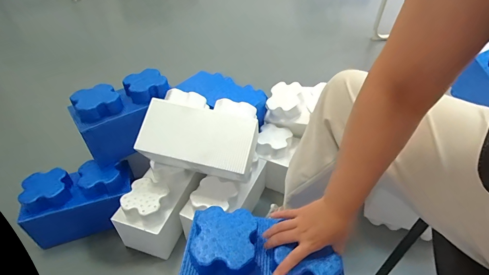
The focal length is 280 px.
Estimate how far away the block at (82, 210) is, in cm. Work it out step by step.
Edge pixels: (17, 216), (130, 188)
True size ≈ 36.4 cm
Size in pixels = sqrt((130 - 17)^2 + (216 - 188)^2) = 116 px
Depth = focal length * true size / size in pixels = 280 * 36.4 / 116 = 87.9 cm
